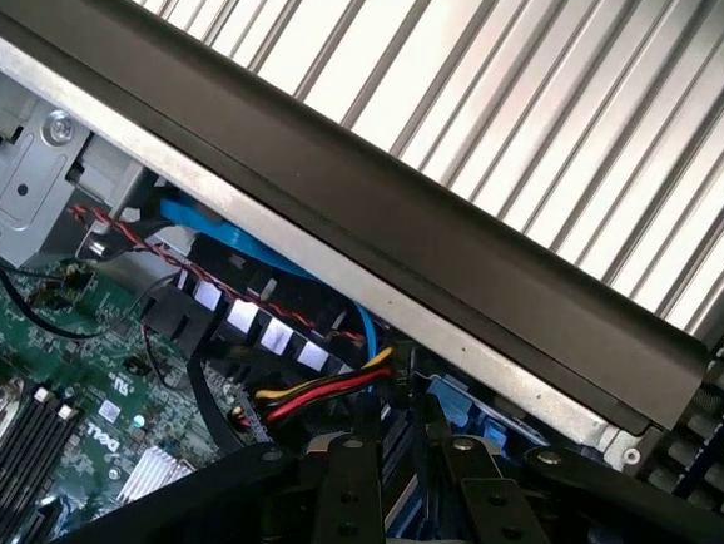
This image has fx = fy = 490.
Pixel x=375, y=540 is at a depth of 0.07 m.
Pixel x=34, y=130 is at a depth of 0.26 m.
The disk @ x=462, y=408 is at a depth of 0.17 m.
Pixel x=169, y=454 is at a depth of 0.33 m.
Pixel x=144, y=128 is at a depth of 0.17 m.
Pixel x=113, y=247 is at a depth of 0.19 m.
